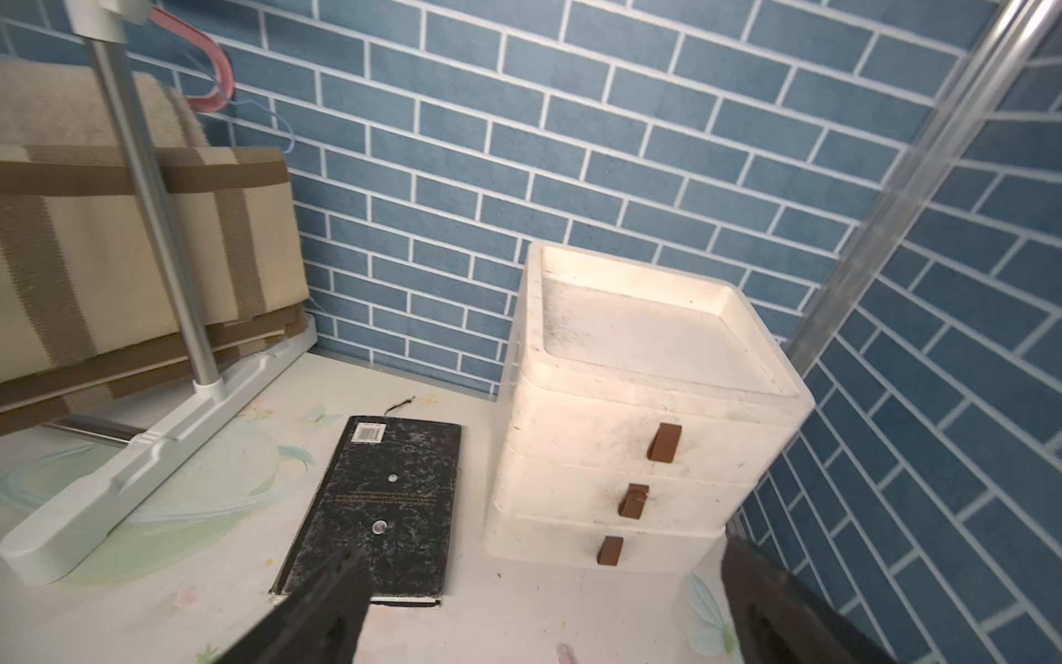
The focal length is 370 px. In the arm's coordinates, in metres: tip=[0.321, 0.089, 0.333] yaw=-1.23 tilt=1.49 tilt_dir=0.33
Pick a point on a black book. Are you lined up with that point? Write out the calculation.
Black book: pixel (385, 499)
Where the gripper would land if it went straight down: below the image
Gap right in the image: about -0.116 m
Gap up in the image: about 0.223 m
Image right, in the arm's axes = (cos(yaw), sin(yaw)) = (cos(-1.23), sin(-1.23)) = (0.334, -0.942)
Image up, in the arm's axes = (-sin(yaw), cos(yaw)) = (0.942, 0.334)
Move = gap right * image right + gap up * image up = -0.116 * (0.334, -0.942) + 0.223 * (0.942, 0.334) = (0.171, 0.184) m
New position = tip + move = (0.321, 0.089) + (0.171, 0.184) = (0.492, 0.273) m
Distance to move = sqrt(0.171^2 + 0.184^2) = 0.251 m
Lined up (within 0.02 m)? 0.251 >= 0.02, so no
